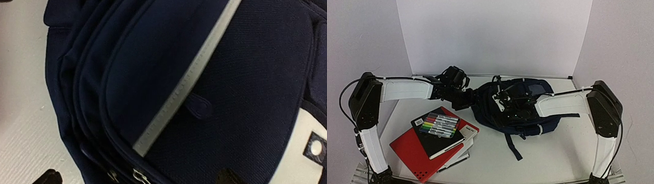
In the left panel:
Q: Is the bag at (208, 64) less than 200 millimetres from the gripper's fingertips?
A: yes
